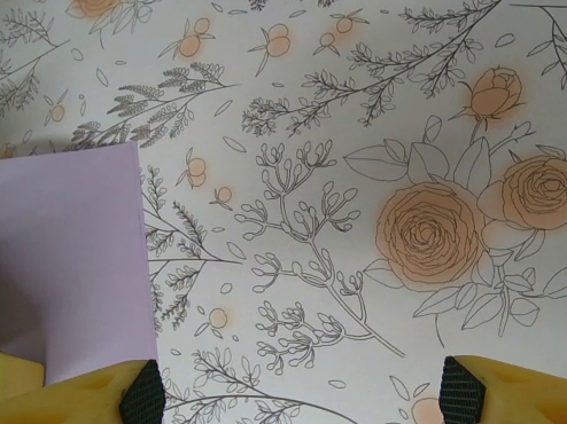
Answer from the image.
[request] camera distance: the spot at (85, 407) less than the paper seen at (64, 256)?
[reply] yes
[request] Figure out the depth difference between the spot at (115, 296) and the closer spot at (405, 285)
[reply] It's 5.5 cm farther away.
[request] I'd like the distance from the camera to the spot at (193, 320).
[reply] 20.5 cm or so.
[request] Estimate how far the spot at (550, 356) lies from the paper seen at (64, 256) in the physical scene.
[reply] I get 22.6 cm.
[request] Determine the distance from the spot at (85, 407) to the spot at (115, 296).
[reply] About 16.2 cm apart.
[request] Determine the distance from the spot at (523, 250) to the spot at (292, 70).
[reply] Estimated: 11.7 cm.
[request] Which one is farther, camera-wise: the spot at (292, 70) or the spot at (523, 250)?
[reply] The spot at (292, 70) is the more distant one.
